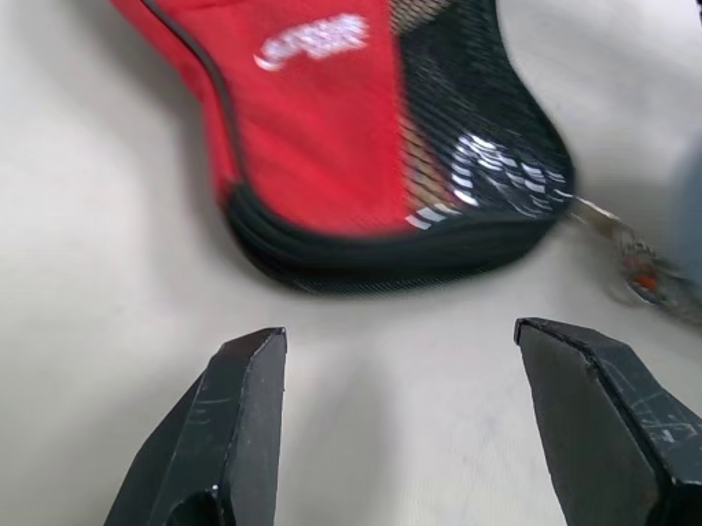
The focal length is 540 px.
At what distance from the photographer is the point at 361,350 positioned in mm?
152

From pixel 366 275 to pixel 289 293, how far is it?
2.3 centimetres

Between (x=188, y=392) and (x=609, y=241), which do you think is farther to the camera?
(x=609, y=241)

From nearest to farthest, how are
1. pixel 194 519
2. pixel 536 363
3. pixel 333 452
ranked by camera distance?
pixel 194 519 < pixel 536 363 < pixel 333 452

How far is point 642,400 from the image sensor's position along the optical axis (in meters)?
0.07

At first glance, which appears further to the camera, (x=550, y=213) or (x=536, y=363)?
(x=550, y=213)

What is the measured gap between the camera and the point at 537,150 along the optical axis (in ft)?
0.60

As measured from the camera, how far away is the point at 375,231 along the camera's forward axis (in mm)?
150

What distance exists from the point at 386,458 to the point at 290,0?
15.6 cm

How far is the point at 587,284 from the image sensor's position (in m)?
0.18

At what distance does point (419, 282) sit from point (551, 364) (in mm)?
74

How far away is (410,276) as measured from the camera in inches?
6.17

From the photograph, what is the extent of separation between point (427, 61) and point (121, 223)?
0.12 metres

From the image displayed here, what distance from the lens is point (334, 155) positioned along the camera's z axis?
16.3cm

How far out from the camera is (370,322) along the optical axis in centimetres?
15.8

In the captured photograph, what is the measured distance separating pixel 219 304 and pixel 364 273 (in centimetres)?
4.1

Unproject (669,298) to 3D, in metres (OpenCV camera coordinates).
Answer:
(0.106, 0.012, 0.178)

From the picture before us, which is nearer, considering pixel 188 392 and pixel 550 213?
pixel 188 392

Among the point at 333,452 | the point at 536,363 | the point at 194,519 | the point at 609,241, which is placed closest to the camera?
the point at 194,519

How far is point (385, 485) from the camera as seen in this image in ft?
0.44

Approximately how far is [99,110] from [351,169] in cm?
8.9

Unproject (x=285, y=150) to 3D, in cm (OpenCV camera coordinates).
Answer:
(-1.9, -3.3, 16.0)

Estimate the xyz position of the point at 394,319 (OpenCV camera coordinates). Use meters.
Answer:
(0.013, 0.017, 0.160)
